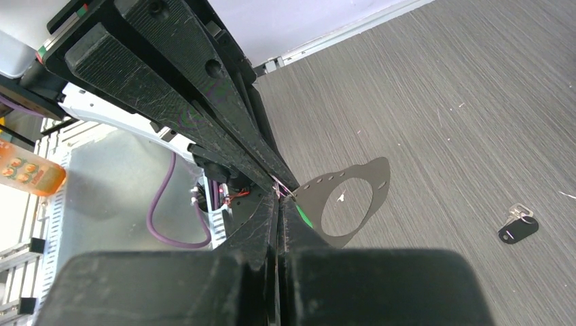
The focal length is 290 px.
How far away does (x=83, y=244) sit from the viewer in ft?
1.884

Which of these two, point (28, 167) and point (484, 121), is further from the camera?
point (28, 167)

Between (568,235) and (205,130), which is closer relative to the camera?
(205,130)

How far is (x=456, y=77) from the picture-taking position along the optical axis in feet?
1.618

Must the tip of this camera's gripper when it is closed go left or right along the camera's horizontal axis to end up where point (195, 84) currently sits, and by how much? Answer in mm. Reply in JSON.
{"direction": "left", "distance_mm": 38}

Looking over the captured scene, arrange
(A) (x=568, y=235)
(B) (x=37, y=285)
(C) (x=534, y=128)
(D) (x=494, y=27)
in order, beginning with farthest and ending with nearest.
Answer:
(B) (x=37, y=285) → (D) (x=494, y=27) → (C) (x=534, y=128) → (A) (x=568, y=235)

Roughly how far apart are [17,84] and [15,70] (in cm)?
5.0

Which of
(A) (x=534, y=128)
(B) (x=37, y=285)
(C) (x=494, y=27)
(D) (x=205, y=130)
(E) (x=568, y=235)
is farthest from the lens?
(B) (x=37, y=285)

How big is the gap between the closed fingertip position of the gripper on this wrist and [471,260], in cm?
34.9

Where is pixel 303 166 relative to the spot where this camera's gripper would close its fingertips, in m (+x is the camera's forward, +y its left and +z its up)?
(0.358, -0.036, 0.018)

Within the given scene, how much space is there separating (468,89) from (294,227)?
1.654ft

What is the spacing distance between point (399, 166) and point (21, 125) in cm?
233.7

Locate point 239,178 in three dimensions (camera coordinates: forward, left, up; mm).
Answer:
(466, 71, -19)

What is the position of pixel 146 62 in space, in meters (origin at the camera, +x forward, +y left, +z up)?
(0.128, 0.061, 0.046)

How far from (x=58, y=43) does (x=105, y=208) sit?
1.899 ft

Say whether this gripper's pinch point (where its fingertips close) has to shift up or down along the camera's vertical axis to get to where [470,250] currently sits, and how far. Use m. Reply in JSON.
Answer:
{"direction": "down", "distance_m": 0.092}

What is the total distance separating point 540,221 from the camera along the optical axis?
37.2 cm

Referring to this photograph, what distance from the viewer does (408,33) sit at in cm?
56.3

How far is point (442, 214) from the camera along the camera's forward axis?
0.410 meters

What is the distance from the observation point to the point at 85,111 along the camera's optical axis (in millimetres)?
385

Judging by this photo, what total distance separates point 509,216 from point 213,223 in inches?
17.33

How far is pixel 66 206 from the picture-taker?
2.083 ft

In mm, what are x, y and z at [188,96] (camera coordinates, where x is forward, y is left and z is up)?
(142, 47, 34)

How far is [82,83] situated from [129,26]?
3.3 cm

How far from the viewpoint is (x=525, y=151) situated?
412 millimetres

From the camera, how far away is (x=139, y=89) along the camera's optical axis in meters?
0.128

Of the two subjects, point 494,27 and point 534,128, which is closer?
point 534,128
